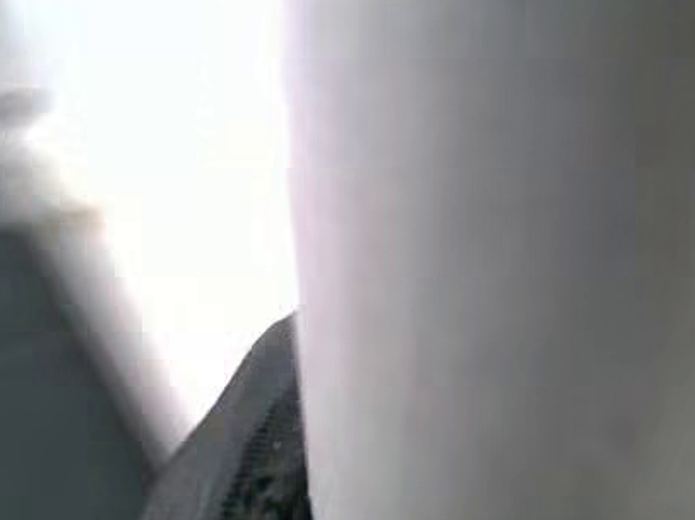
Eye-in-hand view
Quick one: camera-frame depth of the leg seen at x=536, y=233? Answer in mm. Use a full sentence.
From the lens, the leg seen at x=536, y=233 is about 46 millimeters away.
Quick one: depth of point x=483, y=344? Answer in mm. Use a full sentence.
From the lens, point x=483, y=344 is about 51 millimeters away.
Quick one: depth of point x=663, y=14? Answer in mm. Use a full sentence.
From the lens, point x=663, y=14 is about 39 millimeters away.
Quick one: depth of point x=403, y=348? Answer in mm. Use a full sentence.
From the lens, point x=403, y=348 is about 55 millimeters away.
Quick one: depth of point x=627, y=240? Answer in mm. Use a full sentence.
From the lens, point x=627, y=240 is about 45 millimeters away.
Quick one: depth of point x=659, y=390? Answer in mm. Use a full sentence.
From the lens, point x=659, y=390 is about 50 millimeters away.
